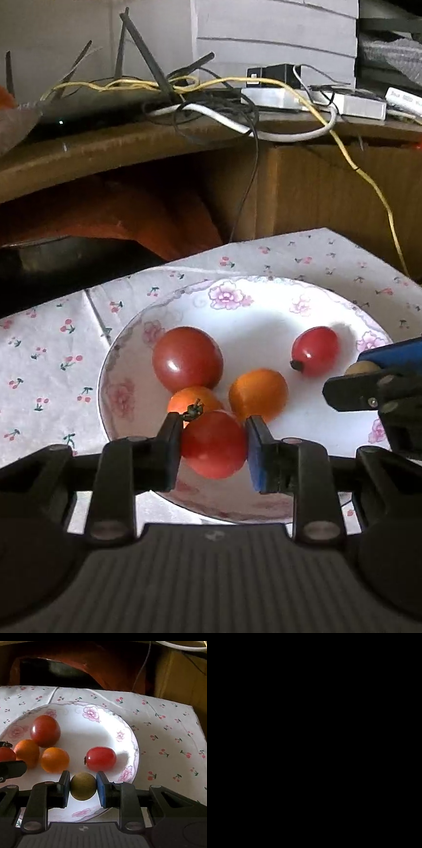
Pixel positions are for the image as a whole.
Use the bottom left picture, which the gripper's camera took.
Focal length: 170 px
Question: I'm about to grab the large red tomato at 45,731. How wide is it?
Answer: 38 mm.

Question: Who's closer to the camera, the small brown-green round fruit at 83,786 or the white flowered plate at 106,718?
Answer: The small brown-green round fruit.

Question: How far away from the viewer does the large red tomato at 45,731 sit?
Answer: 214 mm.

